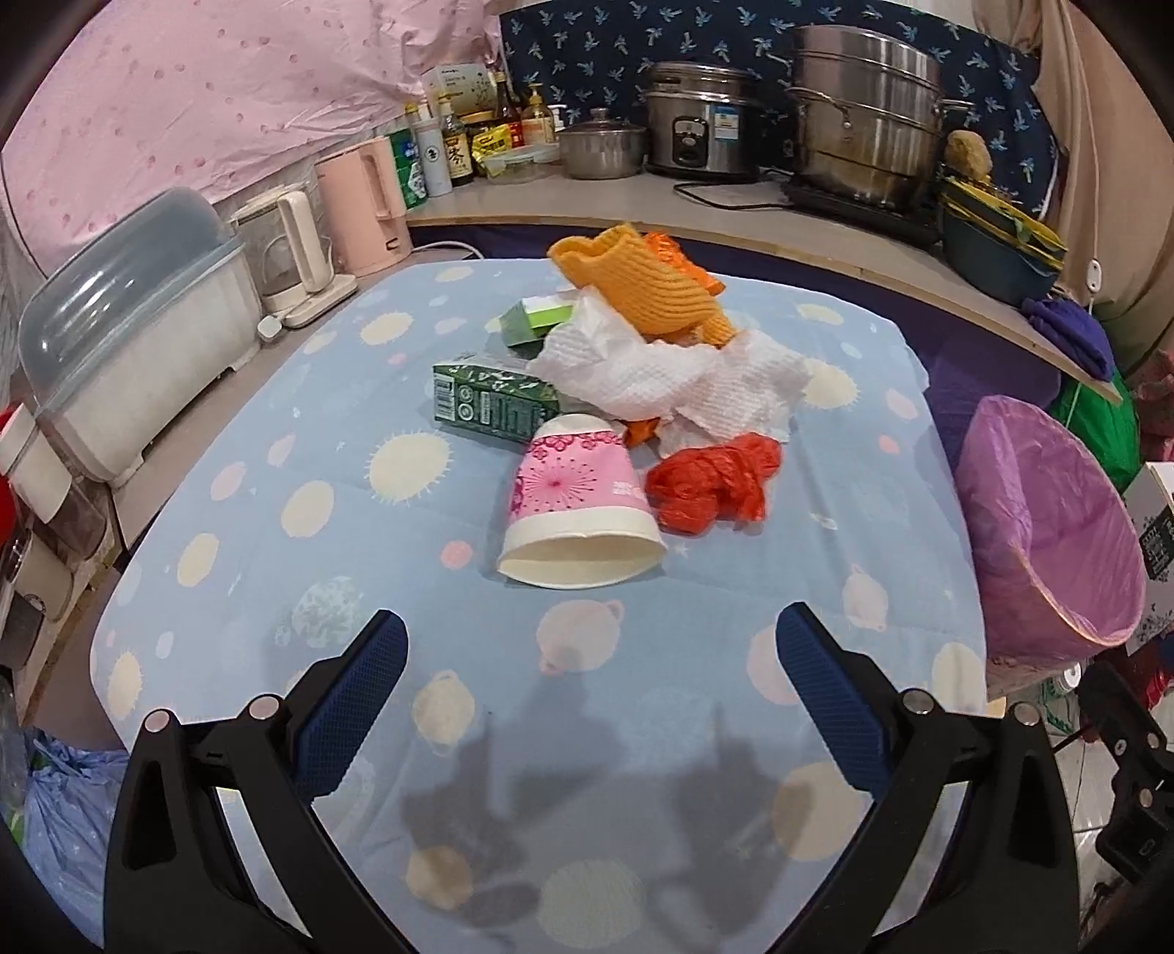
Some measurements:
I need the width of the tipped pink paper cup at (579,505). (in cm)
Close to 7.6 centimeters.
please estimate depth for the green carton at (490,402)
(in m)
The depth is 0.286 meters.
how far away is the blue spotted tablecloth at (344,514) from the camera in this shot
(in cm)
I'd say 27.9 centimeters.
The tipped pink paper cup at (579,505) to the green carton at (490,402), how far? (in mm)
Estimated: 110 millimeters.
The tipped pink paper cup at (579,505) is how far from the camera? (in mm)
The camera is 218 millimeters from the tipped pink paper cup at (579,505).
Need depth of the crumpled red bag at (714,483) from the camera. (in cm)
Its depth is about 24.0 centimeters.
